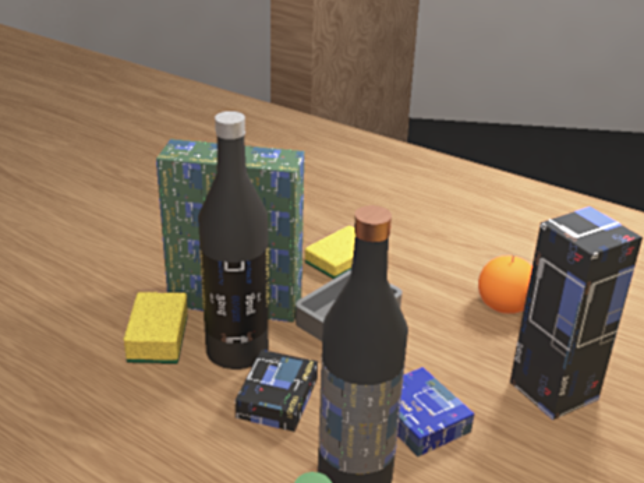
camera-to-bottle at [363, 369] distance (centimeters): 73.7
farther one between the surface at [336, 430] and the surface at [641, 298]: surface at [641, 298]
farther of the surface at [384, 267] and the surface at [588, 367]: surface at [588, 367]
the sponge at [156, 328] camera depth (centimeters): 98.6
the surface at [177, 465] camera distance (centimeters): 85.6
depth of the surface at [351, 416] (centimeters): 76.8
